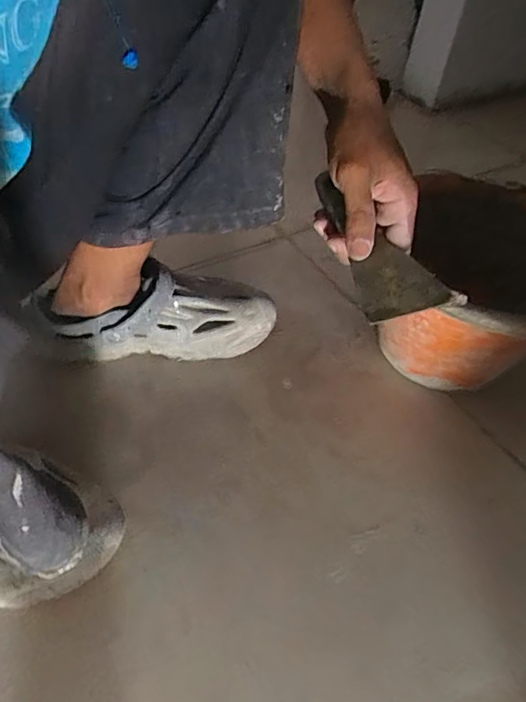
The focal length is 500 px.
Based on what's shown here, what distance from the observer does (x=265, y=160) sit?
440 millimetres

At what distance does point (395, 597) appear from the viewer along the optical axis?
415 millimetres

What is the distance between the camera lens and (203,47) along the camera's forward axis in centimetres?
33.8

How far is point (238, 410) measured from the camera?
0.537 metres

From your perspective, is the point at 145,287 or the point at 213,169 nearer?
the point at 213,169

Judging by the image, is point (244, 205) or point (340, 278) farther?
point (340, 278)

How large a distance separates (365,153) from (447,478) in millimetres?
327

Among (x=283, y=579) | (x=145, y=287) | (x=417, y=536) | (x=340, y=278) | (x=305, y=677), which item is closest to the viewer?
(x=305, y=677)

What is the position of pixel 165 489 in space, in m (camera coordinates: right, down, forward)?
(-0.091, 0.129, 0.466)

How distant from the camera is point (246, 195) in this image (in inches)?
17.96

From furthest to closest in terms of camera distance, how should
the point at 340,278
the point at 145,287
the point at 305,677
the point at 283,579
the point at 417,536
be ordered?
the point at 340,278, the point at 145,287, the point at 417,536, the point at 283,579, the point at 305,677

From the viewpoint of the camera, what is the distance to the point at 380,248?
0.370 meters

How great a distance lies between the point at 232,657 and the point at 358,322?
40.3cm

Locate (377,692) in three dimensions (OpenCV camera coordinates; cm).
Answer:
(8.5, 25.2, 37.0)

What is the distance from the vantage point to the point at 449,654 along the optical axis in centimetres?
38.9

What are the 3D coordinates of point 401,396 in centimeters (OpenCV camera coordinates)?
(15.8, 5.1, 56.8)

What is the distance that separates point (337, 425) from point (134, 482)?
0.695 feet

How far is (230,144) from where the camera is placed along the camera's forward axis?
1.370ft

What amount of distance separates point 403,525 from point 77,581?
0.931 ft

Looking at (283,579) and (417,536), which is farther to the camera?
(417,536)

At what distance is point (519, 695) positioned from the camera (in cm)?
37.2

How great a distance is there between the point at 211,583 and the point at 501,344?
0.331m

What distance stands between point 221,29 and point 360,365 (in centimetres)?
38.2
